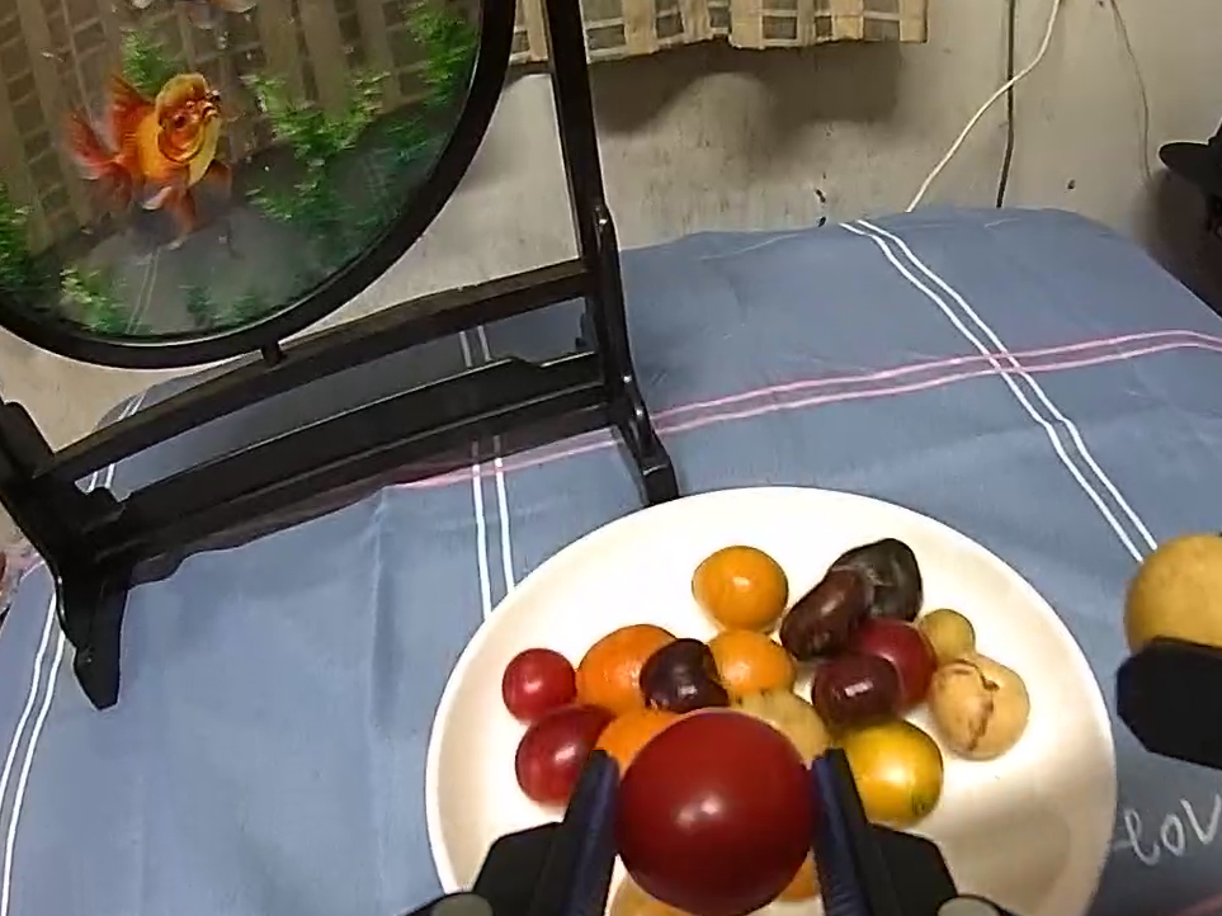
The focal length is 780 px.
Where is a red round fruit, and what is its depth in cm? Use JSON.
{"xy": [713, 829], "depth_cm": 10.4}
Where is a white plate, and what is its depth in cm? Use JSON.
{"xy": [1039, 704], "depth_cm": 28.6}
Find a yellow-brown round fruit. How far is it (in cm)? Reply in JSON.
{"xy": [1204, 598], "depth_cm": 9.1}
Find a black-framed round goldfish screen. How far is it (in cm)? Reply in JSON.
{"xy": [202, 97], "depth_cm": 22.9}
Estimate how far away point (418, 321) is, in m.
0.346
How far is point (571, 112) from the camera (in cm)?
29.9
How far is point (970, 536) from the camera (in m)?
0.357
